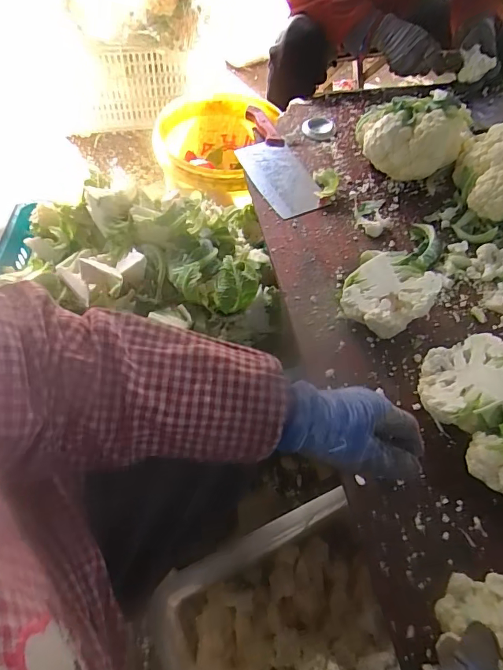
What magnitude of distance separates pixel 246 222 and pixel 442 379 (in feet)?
1.44

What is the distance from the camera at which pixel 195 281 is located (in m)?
0.63

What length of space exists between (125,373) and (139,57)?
1099mm

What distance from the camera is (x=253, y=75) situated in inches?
57.82

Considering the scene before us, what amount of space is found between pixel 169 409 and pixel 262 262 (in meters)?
0.39

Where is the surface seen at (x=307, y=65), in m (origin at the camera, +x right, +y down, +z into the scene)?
(0.141, -0.680, 1.120)

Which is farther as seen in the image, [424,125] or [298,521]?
[424,125]

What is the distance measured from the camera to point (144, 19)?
101.7cm

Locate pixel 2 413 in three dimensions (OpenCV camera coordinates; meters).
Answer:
(-0.144, 0.045, 0.256)

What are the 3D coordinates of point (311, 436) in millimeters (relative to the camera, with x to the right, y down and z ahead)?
(44, 74, 326)

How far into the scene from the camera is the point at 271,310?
638mm

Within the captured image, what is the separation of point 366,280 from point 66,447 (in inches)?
15.46

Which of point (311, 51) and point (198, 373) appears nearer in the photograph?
point (198, 373)

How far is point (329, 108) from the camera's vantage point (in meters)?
0.85

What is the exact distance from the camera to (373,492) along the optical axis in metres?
0.46

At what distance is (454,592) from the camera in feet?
1.30

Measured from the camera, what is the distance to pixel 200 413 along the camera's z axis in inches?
12.50

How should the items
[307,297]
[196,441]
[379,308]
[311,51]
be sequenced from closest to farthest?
[196,441] → [379,308] → [307,297] → [311,51]

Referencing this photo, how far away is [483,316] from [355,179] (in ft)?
1.00

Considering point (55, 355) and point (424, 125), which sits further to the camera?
point (424, 125)

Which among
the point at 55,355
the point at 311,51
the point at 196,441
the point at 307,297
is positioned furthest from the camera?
the point at 311,51

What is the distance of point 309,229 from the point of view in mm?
675

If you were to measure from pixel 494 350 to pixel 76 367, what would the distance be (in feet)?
1.40
